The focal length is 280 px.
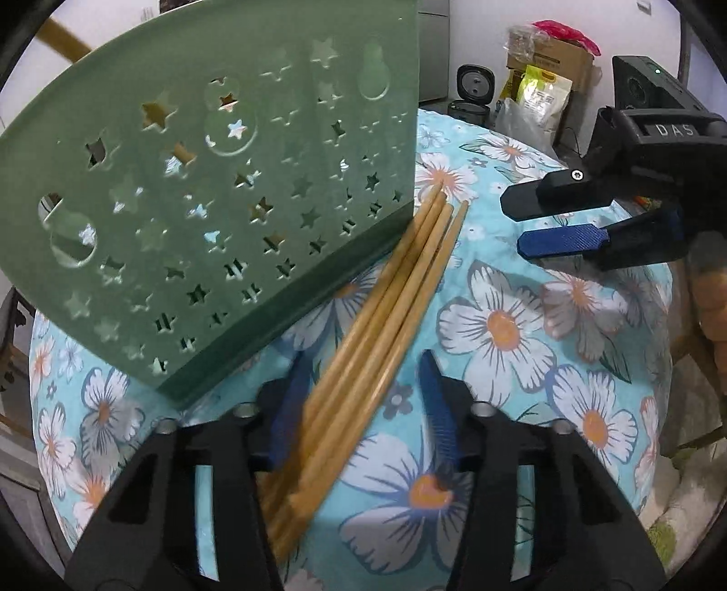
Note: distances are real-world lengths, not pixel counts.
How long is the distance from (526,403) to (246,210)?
0.138 meters

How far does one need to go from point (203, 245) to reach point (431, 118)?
28.8 centimetres

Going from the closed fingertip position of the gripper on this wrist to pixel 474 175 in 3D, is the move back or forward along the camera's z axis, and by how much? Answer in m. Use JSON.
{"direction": "forward", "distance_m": 0.071}

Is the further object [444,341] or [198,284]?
[444,341]

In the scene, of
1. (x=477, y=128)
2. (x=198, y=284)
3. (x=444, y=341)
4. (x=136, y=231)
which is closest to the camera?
(x=136, y=231)

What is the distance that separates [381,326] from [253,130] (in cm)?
9.7

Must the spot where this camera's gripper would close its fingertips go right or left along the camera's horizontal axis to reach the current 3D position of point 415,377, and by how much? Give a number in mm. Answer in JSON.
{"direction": "right", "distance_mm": 22}

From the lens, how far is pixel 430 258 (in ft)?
0.494

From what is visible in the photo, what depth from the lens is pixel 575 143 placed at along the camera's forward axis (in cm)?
126.9

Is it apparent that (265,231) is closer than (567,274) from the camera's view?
Yes

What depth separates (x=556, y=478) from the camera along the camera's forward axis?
0.151 ft

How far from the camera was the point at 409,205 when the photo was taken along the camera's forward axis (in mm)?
159

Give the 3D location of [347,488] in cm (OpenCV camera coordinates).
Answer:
(-0.7, 7.7, 8.8)

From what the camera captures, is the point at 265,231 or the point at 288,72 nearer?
the point at 288,72

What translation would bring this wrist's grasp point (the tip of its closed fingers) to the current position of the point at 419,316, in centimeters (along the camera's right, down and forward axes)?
(2.6, -2.2, 0.0)

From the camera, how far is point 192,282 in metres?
0.088

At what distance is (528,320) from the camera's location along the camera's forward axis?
12.6cm

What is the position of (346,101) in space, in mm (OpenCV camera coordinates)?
(-7, -70, 87)

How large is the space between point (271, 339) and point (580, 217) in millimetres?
233

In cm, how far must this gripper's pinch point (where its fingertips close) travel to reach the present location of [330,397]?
2.9

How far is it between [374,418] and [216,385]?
75 millimetres

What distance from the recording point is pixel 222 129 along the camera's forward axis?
0.064m

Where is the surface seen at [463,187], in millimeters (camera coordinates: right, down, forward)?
(75, -77, 193)

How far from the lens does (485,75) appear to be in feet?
3.842

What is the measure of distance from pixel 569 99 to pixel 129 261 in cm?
209.2

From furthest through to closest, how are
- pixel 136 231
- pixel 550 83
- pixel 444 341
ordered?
pixel 550 83, pixel 444 341, pixel 136 231

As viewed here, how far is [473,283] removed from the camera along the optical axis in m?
0.142
